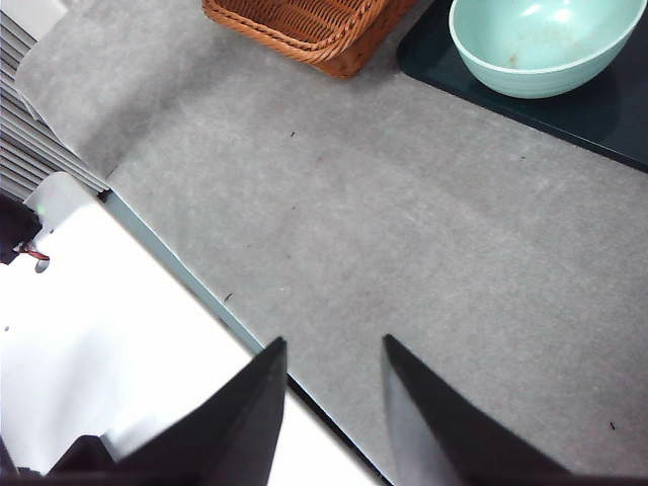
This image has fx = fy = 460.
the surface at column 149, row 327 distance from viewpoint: 39 cm
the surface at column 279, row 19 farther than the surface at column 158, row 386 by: 11 cm
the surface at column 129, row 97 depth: 53 cm
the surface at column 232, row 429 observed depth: 8 cm
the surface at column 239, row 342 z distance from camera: 35 cm
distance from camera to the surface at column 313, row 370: 32 cm
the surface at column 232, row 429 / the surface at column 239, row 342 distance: 28 cm
